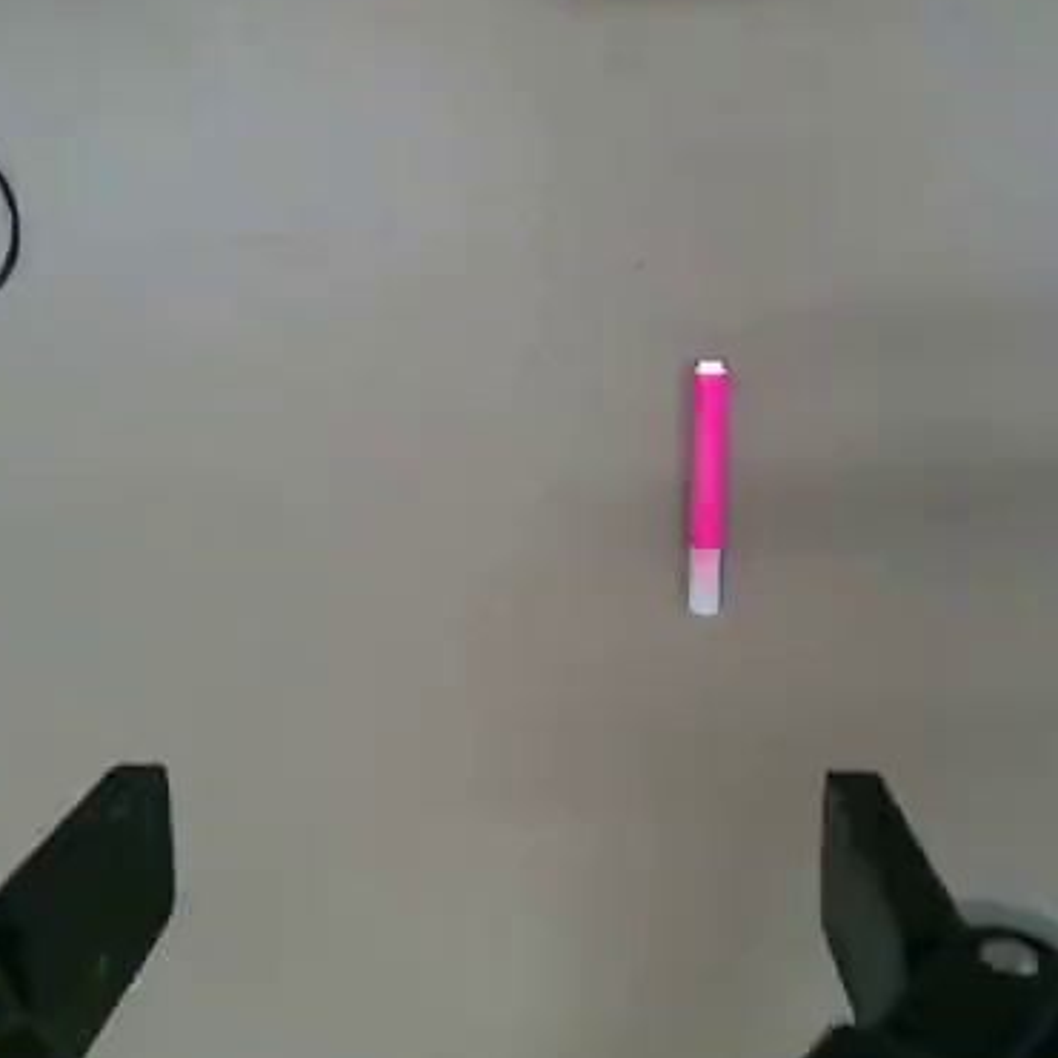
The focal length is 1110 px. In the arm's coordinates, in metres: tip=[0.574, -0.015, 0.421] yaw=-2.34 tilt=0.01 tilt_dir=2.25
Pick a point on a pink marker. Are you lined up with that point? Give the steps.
Pink marker: at (713, 376)
Where the gripper would land: (562, 410)
Error right in the picture ~ 0.077 m
Error up in the picture ~ 0.019 m
Picture right, in the arm's axes = (cos(yaw), sin(yaw)) = (cos(-2.34), sin(-2.34)) = (-0.696, -0.718)
Picture up, in the arm's axes = (-sin(yaw), cos(yaw)) = (0.718, -0.696)
Move = error right * picture right + error up * picture up = 0.077 * (-0.696, -0.718) + 0.019 * (0.718, -0.696) = (-0.040, -0.069) m
Goal = tip + move = (0.574, -0.015) + (-0.040, -0.069) = (0.534, -0.084) m
Length of the move = sqrt((-0.040)**2 + (-0.069)**2) = 0.080 m
Lined up (within 0.02 m)? 0.080 >= 0.02, so no
